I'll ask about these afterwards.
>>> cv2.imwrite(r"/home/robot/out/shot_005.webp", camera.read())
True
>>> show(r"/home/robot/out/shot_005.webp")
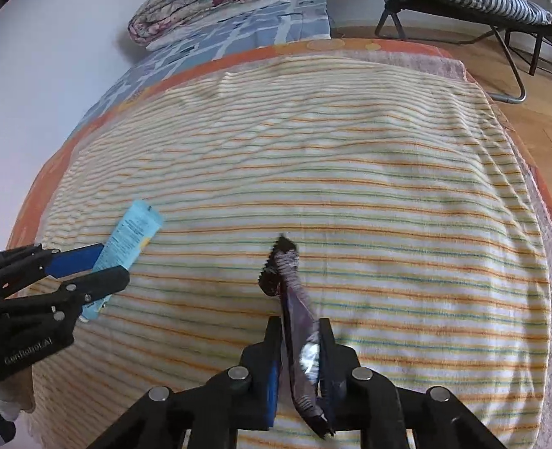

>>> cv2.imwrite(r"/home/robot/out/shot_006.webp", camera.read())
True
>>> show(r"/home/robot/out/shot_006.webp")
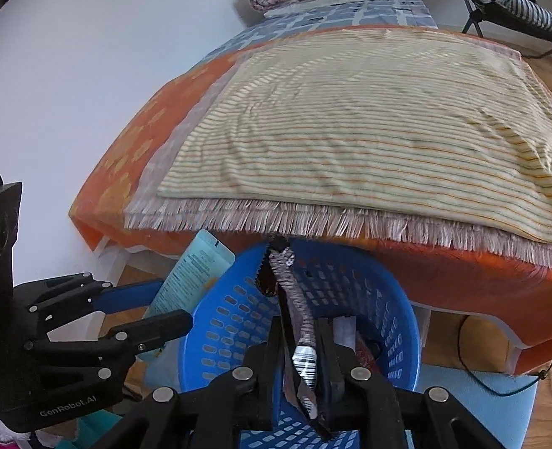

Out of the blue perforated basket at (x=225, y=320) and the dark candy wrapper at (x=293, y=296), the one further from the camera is the blue perforated basket.
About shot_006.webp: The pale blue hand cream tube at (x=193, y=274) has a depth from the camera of 16cm.
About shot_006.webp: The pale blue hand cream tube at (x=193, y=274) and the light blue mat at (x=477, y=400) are 48cm apart.
